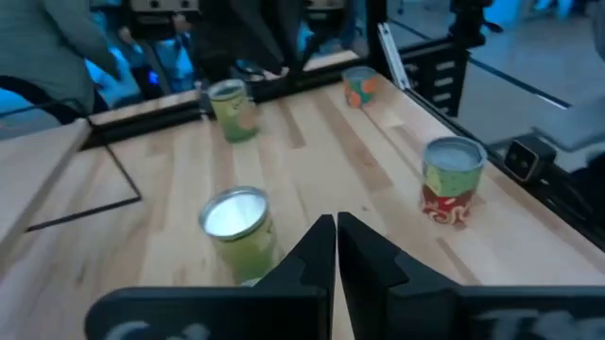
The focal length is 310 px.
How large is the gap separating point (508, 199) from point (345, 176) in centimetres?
21.3

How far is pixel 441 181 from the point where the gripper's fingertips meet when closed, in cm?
26.3

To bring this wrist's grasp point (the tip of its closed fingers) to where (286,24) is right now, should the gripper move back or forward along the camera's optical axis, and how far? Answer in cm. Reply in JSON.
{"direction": "forward", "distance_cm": 11.2}

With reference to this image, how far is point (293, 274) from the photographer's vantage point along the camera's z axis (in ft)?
0.207

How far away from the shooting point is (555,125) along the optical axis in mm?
384

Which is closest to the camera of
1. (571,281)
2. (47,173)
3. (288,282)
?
(288,282)

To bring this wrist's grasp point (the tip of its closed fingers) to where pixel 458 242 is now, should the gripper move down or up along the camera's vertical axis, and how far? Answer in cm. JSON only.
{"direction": "down", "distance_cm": 6.0}

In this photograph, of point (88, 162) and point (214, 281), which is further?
point (88, 162)

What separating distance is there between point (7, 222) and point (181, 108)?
491 mm

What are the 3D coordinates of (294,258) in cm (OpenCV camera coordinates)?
(-0.3, 2.0, 7.1)

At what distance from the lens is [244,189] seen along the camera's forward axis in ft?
1.046

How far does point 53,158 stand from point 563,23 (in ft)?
14.084

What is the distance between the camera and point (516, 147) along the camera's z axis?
1.261 ft

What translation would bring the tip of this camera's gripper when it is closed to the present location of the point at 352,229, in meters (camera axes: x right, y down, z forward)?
(0.004, -0.003, -0.019)

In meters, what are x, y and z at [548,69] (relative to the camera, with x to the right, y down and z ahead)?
(1.930, -0.828, 2.406)

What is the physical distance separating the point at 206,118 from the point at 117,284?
15.94 inches

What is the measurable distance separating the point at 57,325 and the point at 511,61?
128.35 inches

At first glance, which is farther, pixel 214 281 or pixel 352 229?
pixel 214 281

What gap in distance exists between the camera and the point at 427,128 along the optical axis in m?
0.525

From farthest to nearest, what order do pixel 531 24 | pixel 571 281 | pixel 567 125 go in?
1. pixel 531 24
2. pixel 567 125
3. pixel 571 281

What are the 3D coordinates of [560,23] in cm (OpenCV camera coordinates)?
(261.2, -154.6, 311.6)

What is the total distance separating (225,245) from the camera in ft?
0.947

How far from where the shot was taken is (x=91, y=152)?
2.140ft

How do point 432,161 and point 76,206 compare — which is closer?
point 432,161

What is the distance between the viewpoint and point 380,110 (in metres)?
0.595

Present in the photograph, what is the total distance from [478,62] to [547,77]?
1.795ft

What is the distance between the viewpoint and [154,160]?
0.588m
